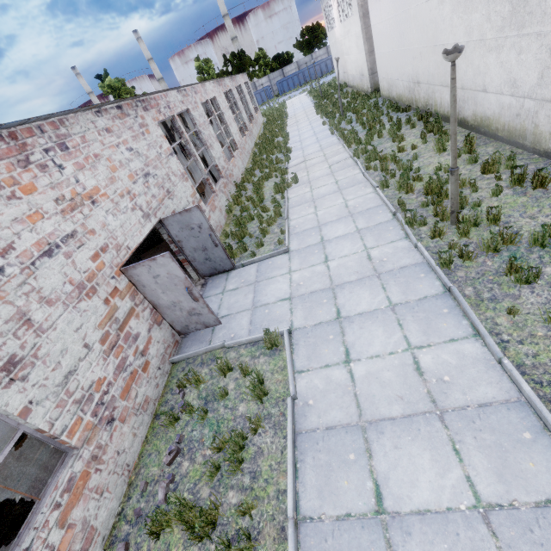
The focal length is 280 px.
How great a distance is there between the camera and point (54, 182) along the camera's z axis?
480 cm

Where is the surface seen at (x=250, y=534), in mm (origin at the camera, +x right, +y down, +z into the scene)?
(-303, 3193, 3400)

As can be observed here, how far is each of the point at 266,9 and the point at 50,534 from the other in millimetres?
95900

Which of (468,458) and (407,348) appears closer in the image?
(468,458)

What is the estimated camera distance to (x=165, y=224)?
7559 mm

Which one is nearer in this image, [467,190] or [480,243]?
[480,243]

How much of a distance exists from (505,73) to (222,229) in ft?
32.5

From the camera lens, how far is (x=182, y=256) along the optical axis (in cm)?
829

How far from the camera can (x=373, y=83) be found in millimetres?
20094

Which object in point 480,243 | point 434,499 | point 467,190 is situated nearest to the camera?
point 434,499

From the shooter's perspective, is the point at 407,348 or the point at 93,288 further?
the point at 93,288

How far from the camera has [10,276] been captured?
378 centimetres

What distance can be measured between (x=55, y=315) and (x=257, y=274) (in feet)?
15.3

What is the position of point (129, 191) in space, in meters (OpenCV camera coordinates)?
(-3.50, -2.01, 6.61)

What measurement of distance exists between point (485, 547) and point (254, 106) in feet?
116

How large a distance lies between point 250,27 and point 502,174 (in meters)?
93.7

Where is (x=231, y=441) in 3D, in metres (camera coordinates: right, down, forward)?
(-0.65, 2.43, 4.05)

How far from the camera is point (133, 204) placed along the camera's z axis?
6617 mm

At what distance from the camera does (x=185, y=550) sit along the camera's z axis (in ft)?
11.6

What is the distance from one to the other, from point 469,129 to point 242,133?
16.1m

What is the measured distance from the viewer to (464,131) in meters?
9.84

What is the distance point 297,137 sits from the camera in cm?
1933

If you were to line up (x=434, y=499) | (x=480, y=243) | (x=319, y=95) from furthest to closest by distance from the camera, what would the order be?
(x=319, y=95) → (x=480, y=243) → (x=434, y=499)
